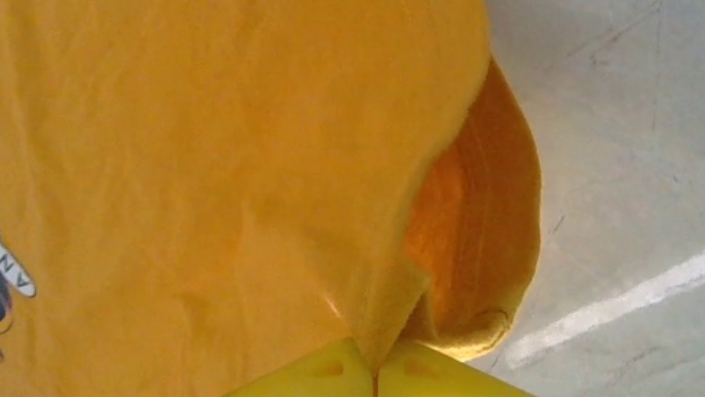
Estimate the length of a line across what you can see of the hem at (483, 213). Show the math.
Real size ≈ 3.6 cm
Edges: (422, 188), (540, 236)
Size in pixels = √((540 − 422)² + (236 − 188)²) = 127 px
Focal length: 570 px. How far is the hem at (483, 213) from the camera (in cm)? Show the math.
Depth = focal length × real size ÷ size in pixels = 570 × 3.6 ÷ 127 = 16.2 cm
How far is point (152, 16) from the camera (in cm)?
21.2
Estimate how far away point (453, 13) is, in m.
0.152
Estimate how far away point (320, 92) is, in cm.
18.4
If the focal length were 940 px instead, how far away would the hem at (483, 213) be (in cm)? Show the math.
Depth = focal length × real size ÷ size in pixels = 940 × 3.6 ÷ 127 = 26.6 cm
